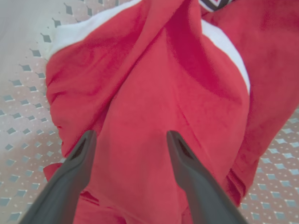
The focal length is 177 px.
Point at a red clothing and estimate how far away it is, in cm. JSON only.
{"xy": [157, 93], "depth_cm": 12.0}
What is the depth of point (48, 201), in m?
0.063
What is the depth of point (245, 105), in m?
0.123
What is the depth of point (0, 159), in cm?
13.7
